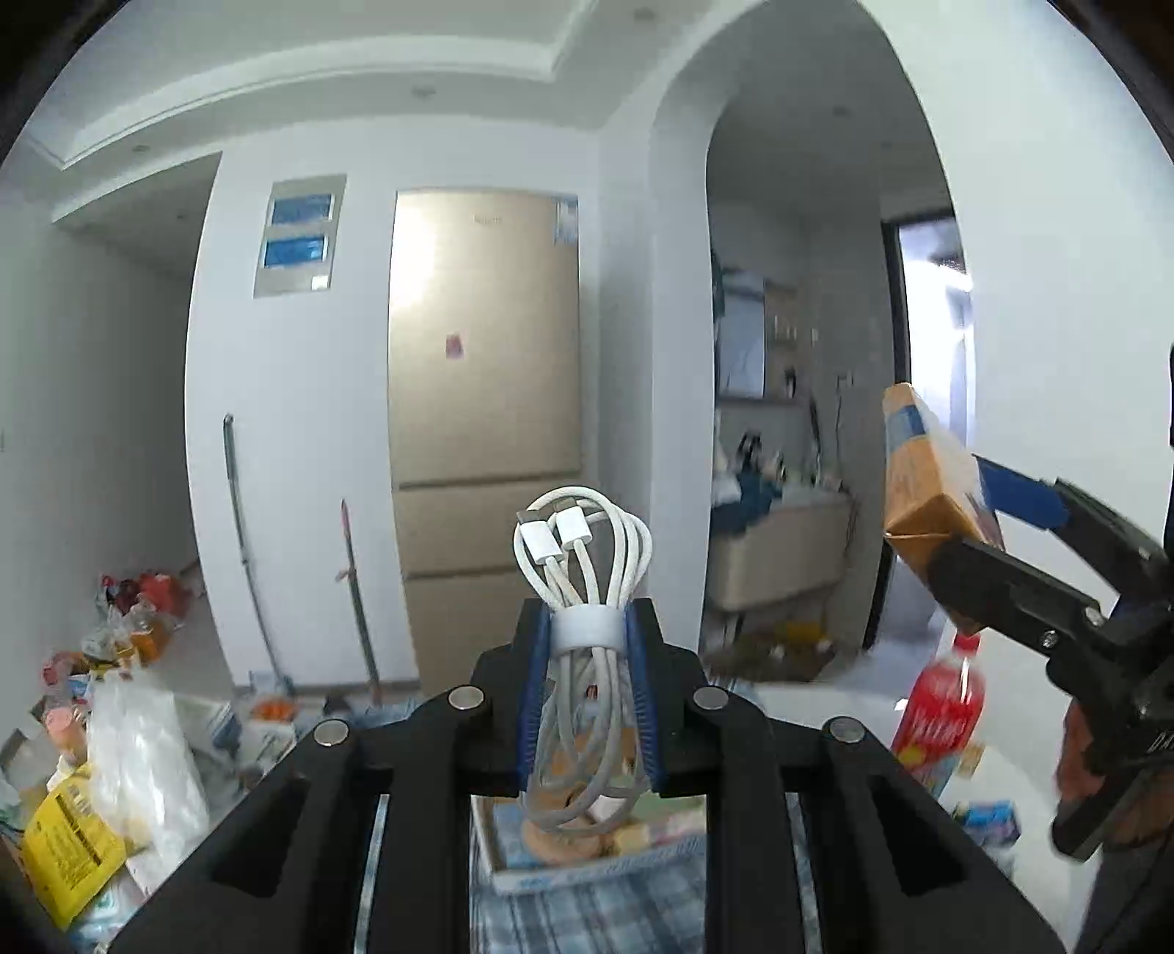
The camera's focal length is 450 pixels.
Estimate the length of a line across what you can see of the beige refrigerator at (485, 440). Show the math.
Actual span ≈ 51.3 cm
Opposite edges: (390, 443), (580, 439)
Span in the image = √((580 − 390)² + (443 − 439)²) = 190 px
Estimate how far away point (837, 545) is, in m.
1.765
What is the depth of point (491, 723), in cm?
7.7
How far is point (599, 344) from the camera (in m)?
1.732
